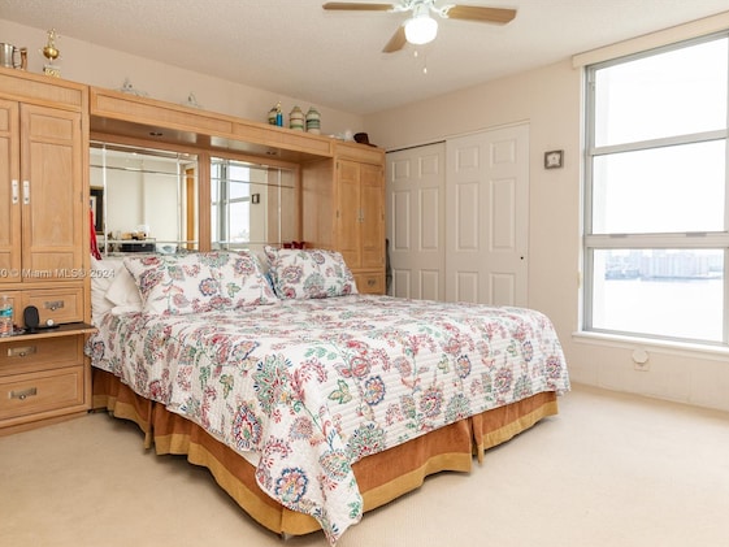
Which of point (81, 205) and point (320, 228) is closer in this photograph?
point (81, 205)

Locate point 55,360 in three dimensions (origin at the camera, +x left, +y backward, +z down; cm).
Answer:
(191, -291, 54)

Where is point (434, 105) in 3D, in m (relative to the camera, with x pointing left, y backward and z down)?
(-0.70, -4.68, -1.66)

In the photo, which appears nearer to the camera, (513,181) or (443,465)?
(443,465)

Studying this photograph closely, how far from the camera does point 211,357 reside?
6.52 feet

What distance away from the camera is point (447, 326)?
230cm

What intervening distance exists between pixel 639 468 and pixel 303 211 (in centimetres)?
349

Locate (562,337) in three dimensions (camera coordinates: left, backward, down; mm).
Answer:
(-1622, -3867, 523)

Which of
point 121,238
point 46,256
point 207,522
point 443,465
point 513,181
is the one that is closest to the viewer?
point 207,522

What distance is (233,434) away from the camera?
1.76 metres

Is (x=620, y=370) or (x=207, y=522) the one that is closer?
(x=207, y=522)

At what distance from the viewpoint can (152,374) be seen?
7.66 ft

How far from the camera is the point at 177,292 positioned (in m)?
2.80

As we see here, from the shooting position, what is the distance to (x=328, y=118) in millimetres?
5041

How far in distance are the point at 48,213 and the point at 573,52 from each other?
3.85 m

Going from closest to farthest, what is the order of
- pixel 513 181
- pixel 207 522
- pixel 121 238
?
1. pixel 207 522
2. pixel 121 238
3. pixel 513 181

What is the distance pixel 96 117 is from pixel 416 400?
2.75 m

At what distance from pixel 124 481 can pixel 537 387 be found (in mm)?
2147

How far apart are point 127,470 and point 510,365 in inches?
77.3

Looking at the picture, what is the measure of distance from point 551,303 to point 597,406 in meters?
0.98

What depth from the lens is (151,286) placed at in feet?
9.12

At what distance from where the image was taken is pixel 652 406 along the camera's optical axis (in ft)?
10.4

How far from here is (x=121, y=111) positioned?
3.14 meters
